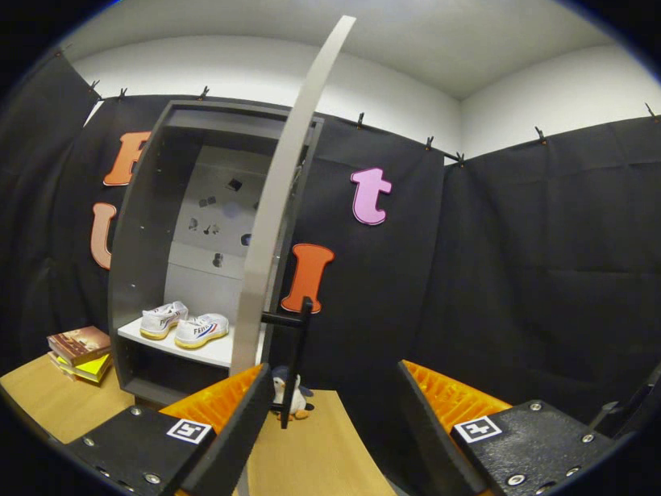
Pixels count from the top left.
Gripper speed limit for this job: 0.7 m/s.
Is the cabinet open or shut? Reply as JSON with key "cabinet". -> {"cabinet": "open"}
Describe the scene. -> A two-fingered gripper with orange pads faces a grey cabinet holding a pair of white shoes. Books and a plush toy sit nearby on a light wooden surface. Black curtains with colourful letters hang behind.
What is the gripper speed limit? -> The gripper speed limit is 0.7 m/s.
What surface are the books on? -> A light wooden tabletop
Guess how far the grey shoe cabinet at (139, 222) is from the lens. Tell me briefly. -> Its depth is about 0.487 m.
